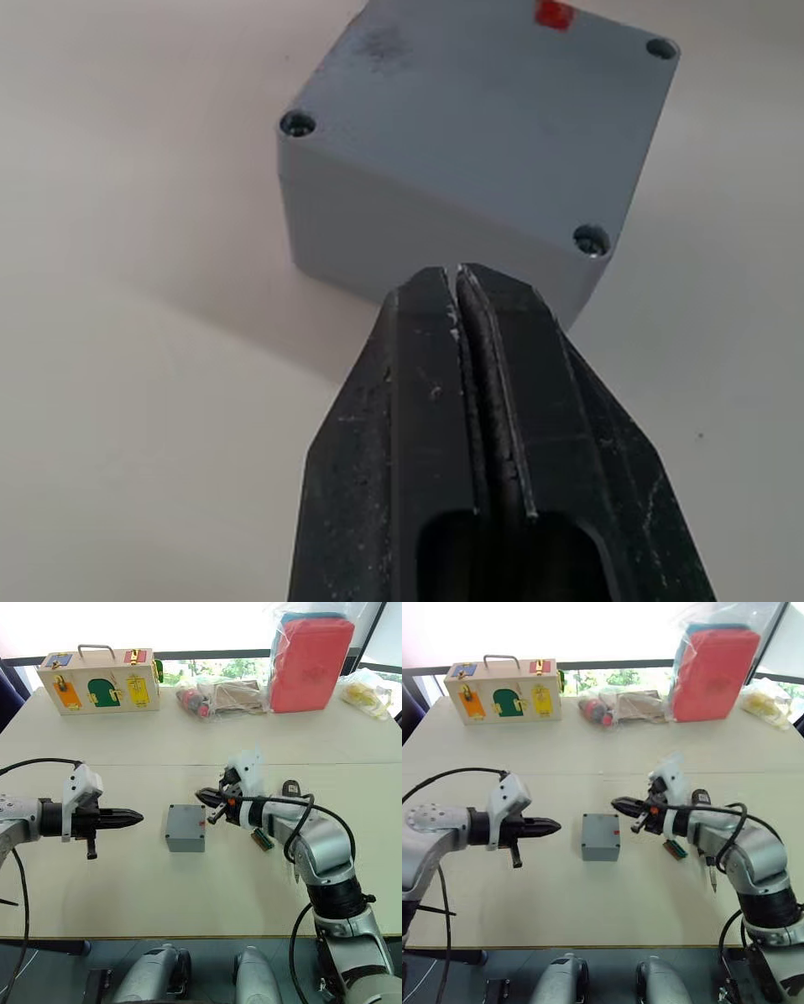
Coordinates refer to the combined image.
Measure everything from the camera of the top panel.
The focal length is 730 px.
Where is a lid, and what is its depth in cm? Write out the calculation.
Position in the image: (480, 82)
Edge pixels: (332, 50), (645, 154)
Span in the image = sqrt((645 - 332)**2 + (154 - 50)**2) = 330 px
Physical span ~ 7.4 cm
Depth = focal length * physical span / span in the image = 730 * 7.4 / 330 = 16.4 cm
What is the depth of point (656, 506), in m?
0.06
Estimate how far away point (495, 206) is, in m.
0.15
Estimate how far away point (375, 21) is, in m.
0.17
